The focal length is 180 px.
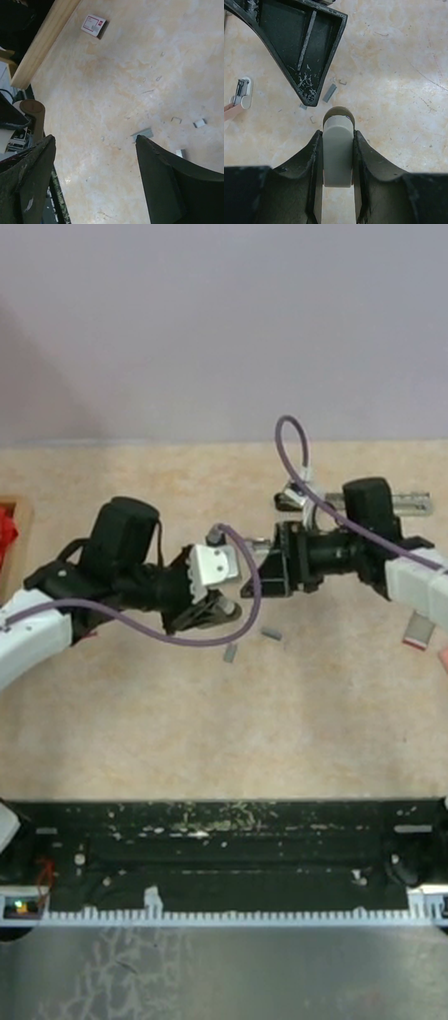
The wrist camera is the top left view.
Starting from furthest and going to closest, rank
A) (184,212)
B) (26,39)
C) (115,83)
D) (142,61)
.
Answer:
(26,39)
(115,83)
(142,61)
(184,212)

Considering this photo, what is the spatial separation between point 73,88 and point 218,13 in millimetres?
299

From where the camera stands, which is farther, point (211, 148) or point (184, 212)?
point (211, 148)

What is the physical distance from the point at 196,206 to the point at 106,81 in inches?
12.25

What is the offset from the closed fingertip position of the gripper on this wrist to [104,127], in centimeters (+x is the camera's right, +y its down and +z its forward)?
(-0.2, 0.8, 19.4)

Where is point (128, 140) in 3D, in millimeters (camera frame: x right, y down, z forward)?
(26, 48, 305)

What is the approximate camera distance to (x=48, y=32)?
47.5cm

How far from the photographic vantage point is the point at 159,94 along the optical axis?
0.281 meters

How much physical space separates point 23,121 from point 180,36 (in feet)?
0.799

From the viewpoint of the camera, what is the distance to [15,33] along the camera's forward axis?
0.462 metres

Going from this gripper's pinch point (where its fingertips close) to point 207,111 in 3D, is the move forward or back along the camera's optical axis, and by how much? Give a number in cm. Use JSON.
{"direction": "forward", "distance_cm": 8.6}

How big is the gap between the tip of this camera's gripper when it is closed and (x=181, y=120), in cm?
15.0

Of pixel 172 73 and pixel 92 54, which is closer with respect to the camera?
pixel 172 73

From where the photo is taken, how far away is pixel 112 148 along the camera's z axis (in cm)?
32.3

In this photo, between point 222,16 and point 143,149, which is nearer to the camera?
point 143,149

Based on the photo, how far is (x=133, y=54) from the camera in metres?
0.324

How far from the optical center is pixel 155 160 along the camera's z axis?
10.0 cm

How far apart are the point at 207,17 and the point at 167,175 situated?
0.251 m

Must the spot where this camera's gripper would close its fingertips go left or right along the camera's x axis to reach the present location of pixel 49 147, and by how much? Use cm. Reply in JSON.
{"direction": "left", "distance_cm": 3.0}

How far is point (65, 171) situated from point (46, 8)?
1.508ft

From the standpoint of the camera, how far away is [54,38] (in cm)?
49.6

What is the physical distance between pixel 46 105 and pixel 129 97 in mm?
272

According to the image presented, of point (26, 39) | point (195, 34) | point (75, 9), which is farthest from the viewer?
point (26, 39)

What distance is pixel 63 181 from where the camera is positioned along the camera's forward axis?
399 mm

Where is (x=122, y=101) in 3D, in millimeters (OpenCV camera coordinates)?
(18, -19, 325)

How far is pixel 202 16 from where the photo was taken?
0.840 feet

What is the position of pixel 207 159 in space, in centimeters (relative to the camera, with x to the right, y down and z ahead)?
(11.6, 5.8, 22.7)
